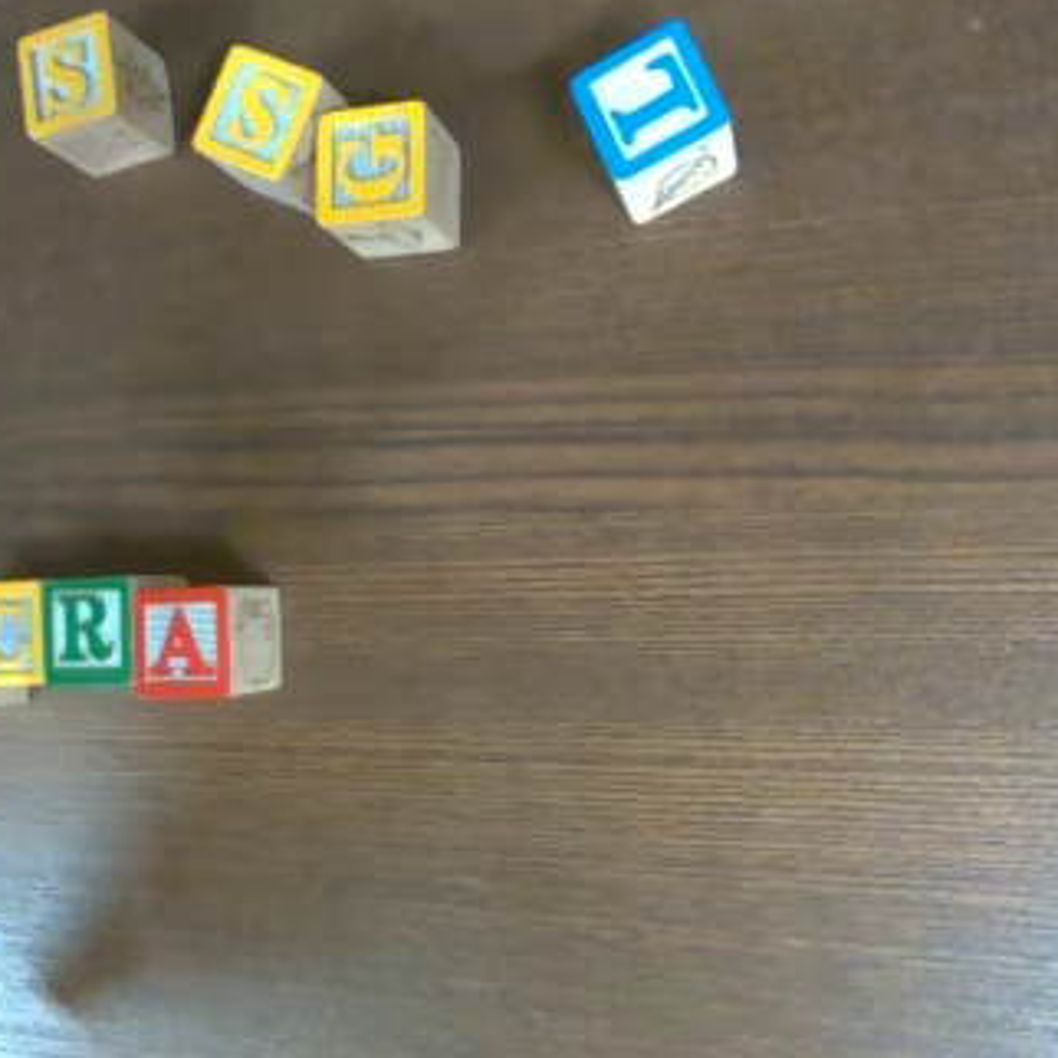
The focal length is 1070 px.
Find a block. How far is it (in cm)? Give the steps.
Position in the image: (652, 100)
Edges: (624, 52), (696, 196)
Size in the image = sqrt((696 - 624)**2 + (196 - 52)**2) = 161 px
True size ~ 4.0 cm
Depth = focal length * true size / size in the image = 1070 * 4.0 / 161 = 26.6 cm
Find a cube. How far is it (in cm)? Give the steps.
Position in the image: (96, 93)
Edges: (23, 110), (165, 81)
Size in the image = sqrt((165 - 23)**2 + (110 - 81)**2) = 145 px
True size ~ 4.3 cm
Depth = focal length * true size / size in the image = 1070 * 4.3 / 145 = 31.7 cm
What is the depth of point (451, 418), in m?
0.30
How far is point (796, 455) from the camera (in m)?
0.28
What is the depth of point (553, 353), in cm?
29.4
